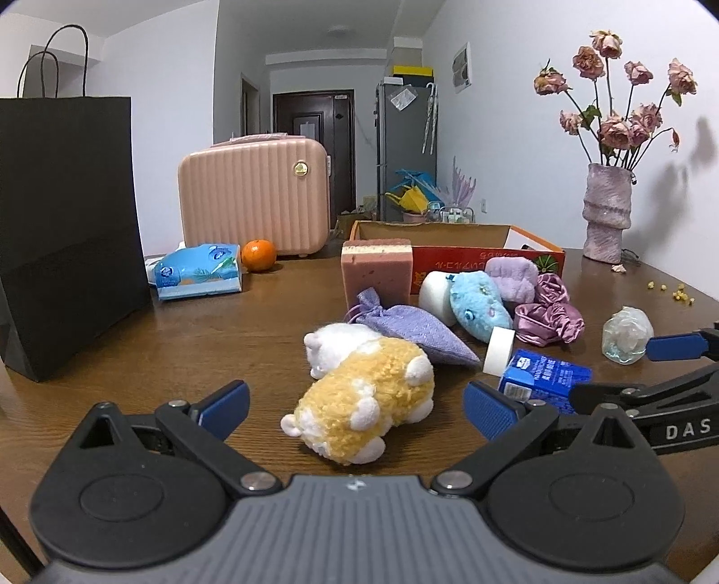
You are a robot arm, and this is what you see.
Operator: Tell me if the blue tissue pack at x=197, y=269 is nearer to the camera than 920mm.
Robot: yes
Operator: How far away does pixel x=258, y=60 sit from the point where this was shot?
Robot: about 335.2cm
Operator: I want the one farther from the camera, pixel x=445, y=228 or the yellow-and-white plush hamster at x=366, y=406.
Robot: pixel x=445, y=228
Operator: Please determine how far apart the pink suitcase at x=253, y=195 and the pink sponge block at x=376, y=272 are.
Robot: about 38.1cm
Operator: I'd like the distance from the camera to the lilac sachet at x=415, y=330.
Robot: about 25.3cm
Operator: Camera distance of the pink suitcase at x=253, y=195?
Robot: about 59.4cm
